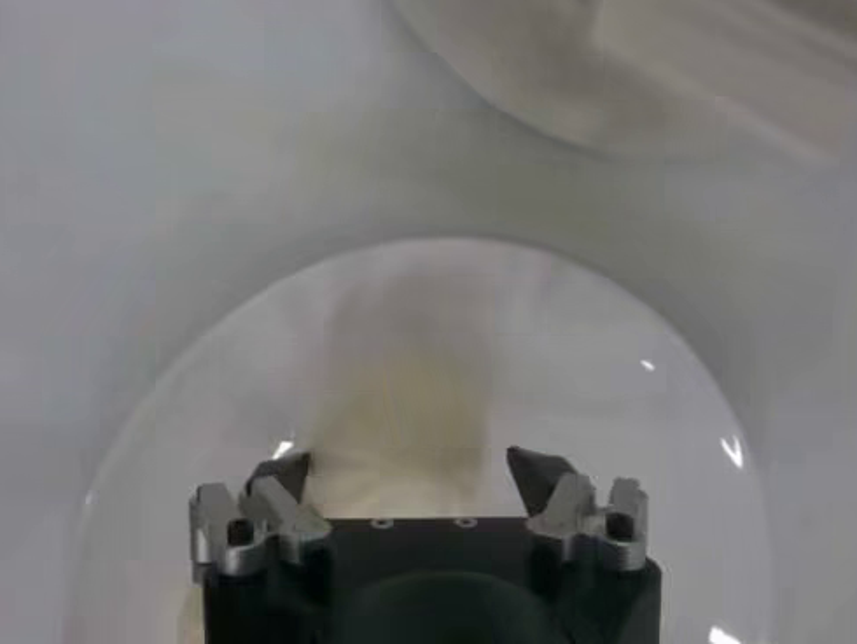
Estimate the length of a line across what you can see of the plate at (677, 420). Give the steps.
Actual size ≈ 27.1 cm
Opposite edges: (119, 441), (740, 441)
Size in the image = 740 − 119 = 621 px
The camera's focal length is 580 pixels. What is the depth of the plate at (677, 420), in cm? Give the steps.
Depth = focal length × actual size / size in the image = 580 × 27.1 / 621 = 25.3 cm
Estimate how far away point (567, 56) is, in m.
0.265
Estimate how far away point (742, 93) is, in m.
0.290
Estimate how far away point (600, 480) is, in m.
0.272
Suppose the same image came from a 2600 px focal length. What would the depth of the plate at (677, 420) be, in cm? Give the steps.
Depth = focal length × actual size / size in the image = 2600 × 27.1 / 621 = 113.5 cm
